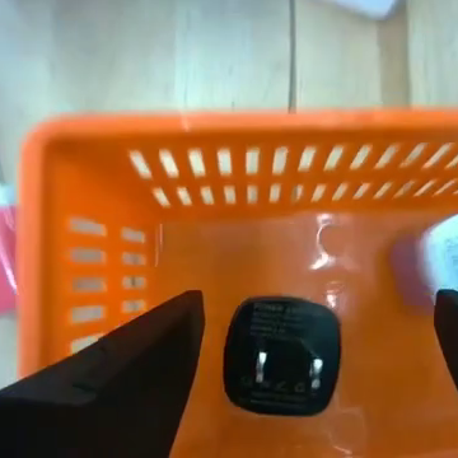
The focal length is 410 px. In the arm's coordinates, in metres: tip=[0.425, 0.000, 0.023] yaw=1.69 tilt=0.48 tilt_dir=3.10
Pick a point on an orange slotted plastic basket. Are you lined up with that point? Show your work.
Orange slotted plastic basket: at (333, 255)
Where the gripper would land: (308, 301)
Error right in the picture ≈ 0.009 m
Error up in the picture ≈ 0.015 m
Picture right, in the arm's axes = (cos(yaw), sin(yaw)) = (cos(1.69), sin(1.69)) = (-0.119, 0.993)
Picture up, in the arm's axes = (-sin(yaw), cos(yaw)) = (-0.993, -0.119)
Move = error right · picture right + error up · picture up = 0.009 · (-0.119, 0.993) + 0.015 · (-0.993, -0.119) = (-0.016, 0.007) m
Goal = tip + move = (0.425, 0.000) + (-0.016, 0.007) = (0.409, 0.007) m
Length of the move = √((-0.016)² + 0.007²) = 0.017 m
Lined up (within 0.02 m)? 0.017 < 0.02, so yes
